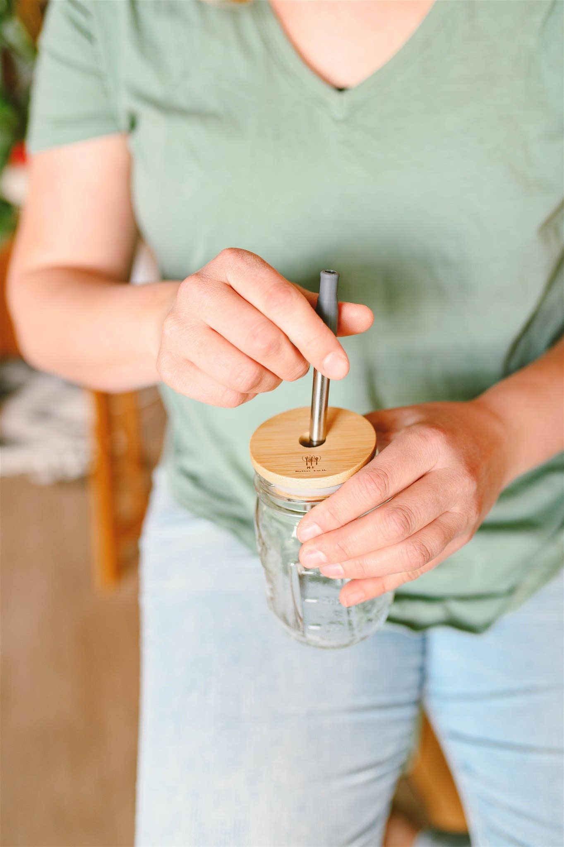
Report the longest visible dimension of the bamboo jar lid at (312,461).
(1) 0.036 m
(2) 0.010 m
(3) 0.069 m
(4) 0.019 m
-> (3) 0.069 m
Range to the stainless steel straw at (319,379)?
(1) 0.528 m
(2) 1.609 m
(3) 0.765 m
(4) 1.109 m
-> (1) 0.528 m
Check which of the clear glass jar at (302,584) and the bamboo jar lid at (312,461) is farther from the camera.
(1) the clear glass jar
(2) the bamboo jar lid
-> (1) the clear glass jar
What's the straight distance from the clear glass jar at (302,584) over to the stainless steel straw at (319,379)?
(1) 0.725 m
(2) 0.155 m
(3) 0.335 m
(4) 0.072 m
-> (2) 0.155 m
